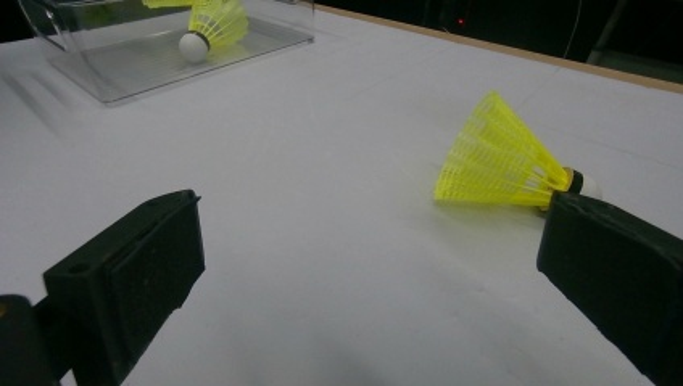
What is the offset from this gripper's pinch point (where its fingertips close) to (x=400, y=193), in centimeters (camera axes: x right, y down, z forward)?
(2.7, -0.6, 9.7)

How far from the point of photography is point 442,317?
14.7 centimetres

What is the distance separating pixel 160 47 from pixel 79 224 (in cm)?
19.7

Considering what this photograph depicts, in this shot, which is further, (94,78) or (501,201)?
(94,78)

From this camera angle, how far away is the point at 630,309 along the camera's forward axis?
2.67 inches

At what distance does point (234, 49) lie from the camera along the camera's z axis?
37.3cm

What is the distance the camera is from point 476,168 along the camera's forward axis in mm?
170

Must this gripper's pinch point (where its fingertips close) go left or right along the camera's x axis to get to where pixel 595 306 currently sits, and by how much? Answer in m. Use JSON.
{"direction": "right", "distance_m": 0.046}

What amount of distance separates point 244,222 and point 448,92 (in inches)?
9.01

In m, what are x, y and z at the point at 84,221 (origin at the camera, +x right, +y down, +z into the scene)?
(-0.137, 0.015, 0.186)

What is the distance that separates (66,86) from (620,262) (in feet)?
1.329

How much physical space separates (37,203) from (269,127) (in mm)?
146

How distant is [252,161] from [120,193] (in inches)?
3.10

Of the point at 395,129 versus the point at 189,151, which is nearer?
the point at 189,151

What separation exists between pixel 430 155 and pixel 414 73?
0.148 m

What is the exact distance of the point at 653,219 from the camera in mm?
196

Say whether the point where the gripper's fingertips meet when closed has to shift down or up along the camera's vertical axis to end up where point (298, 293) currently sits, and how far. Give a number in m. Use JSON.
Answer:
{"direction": "down", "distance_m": 0.038}

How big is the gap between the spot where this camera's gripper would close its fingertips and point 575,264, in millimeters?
57

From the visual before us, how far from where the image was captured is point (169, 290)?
0.073m

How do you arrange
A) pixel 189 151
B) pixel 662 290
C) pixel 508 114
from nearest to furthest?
pixel 662 290 < pixel 508 114 < pixel 189 151

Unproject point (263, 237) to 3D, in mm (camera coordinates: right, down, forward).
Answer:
(-40, 23, 180)

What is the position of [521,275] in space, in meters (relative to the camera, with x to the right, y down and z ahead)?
(0.085, 0.039, 0.165)

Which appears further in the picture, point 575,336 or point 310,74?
point 310,74

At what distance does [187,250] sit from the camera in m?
0.079

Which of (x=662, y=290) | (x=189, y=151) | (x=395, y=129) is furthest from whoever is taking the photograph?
(x=395, y=129)

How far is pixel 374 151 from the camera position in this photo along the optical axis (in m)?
0.243

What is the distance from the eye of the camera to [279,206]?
0.198 meters
